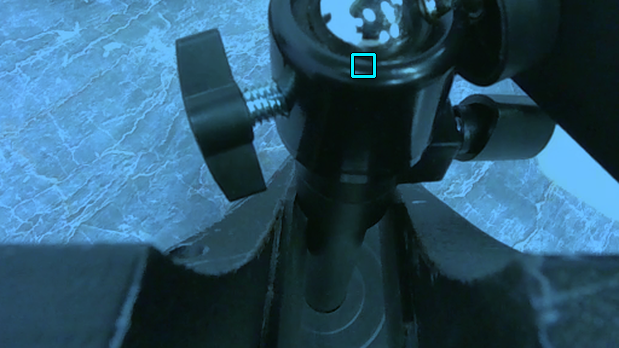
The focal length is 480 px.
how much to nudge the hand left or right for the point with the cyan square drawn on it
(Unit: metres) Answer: Right by 0.003 meters
